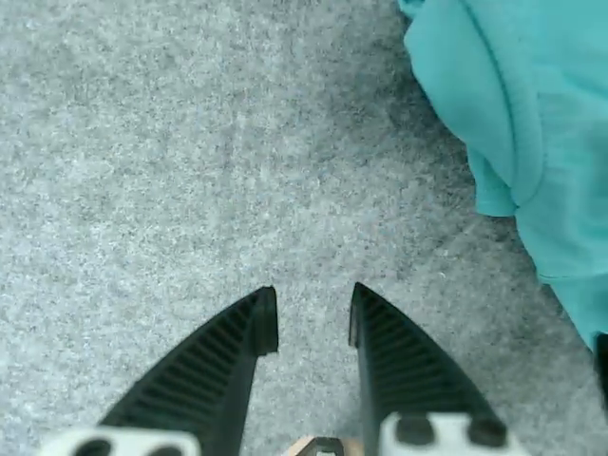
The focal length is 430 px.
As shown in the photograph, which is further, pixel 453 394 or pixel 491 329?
pixel 491 329

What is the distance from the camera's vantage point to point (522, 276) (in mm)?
207

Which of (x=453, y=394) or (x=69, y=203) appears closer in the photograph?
(x=453, y=394)

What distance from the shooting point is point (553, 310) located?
213 millimetres

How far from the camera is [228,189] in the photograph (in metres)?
0.191

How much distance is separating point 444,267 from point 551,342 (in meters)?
0.073

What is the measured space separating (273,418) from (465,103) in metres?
0.181

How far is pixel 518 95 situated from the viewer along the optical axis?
0.138m

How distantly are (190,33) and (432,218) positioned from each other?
0.424 feet

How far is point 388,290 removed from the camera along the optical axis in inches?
8.20

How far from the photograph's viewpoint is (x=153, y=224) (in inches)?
7.74

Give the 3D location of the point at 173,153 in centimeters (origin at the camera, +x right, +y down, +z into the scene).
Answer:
(-5.6, -3.3, 18.6)

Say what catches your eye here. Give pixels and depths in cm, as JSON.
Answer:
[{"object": "teal shirt", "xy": [513, 114], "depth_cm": 14.2}]

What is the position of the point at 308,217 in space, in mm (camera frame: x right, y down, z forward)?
(2, -6, 196)

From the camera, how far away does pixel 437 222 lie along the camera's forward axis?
0.648 feet

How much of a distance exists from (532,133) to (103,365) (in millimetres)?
219

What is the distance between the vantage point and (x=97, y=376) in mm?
222
